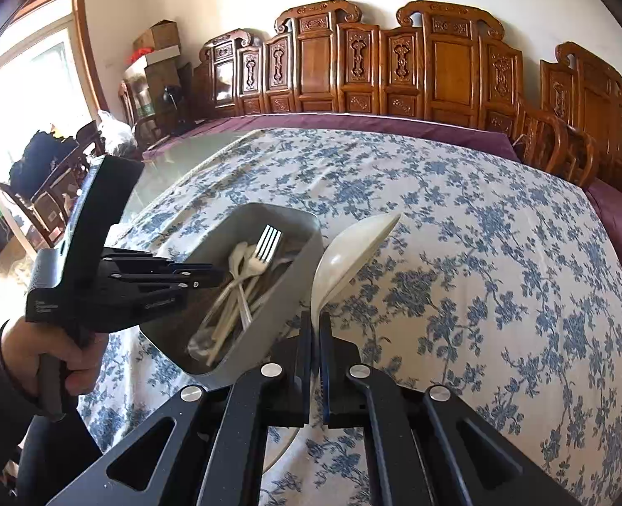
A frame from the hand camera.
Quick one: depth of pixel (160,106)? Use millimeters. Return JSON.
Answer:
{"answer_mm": 1438}
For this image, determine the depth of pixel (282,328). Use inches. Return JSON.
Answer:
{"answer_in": 10}
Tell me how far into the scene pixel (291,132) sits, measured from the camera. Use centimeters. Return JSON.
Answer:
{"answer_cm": 67}
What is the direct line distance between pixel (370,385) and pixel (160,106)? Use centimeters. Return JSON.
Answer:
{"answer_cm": 212}
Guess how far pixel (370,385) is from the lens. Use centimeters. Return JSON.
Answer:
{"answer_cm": 7}
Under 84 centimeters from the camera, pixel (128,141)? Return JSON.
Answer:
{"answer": false}
